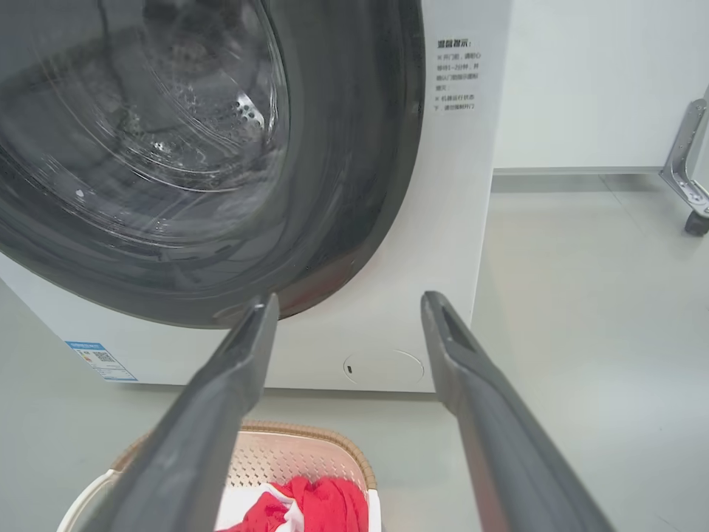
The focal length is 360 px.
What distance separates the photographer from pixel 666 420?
0.491 m

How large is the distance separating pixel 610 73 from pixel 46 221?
104.3cm

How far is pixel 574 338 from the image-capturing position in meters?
0.632

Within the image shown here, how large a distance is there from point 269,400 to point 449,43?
559 millimetres

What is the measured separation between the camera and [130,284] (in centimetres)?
42.1

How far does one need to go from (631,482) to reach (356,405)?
0.396 meters

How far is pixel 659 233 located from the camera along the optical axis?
82.7cm

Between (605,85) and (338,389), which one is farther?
(605,85)

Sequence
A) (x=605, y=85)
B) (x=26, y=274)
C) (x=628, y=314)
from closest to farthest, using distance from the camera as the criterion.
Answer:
1. (x=26, y=274)
2. (x=628, y=314)
3. (x=605, y=85)

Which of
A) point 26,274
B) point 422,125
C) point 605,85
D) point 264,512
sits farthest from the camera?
point 605,85

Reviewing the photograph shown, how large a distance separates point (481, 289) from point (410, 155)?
0.529m

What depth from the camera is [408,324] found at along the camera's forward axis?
460 millimetres

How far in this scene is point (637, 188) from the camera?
0.997 metres

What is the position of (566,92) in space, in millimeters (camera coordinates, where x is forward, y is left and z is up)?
(829, -479, 393)

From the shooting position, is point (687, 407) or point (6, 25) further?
point (687, 407)

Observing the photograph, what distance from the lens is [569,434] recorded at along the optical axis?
1.637ft

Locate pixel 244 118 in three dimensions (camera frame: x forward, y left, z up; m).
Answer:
(0.367, 0.108, 0.144)

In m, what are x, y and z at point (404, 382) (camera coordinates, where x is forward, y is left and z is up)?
(0.546, -0.077, -0.179)

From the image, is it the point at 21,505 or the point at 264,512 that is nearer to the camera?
the point at 264,512

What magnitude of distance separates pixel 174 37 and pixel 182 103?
5.9 cm

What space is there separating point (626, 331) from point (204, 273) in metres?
0.701

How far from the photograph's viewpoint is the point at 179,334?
1.687 feet

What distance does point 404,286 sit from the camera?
16.54 inches
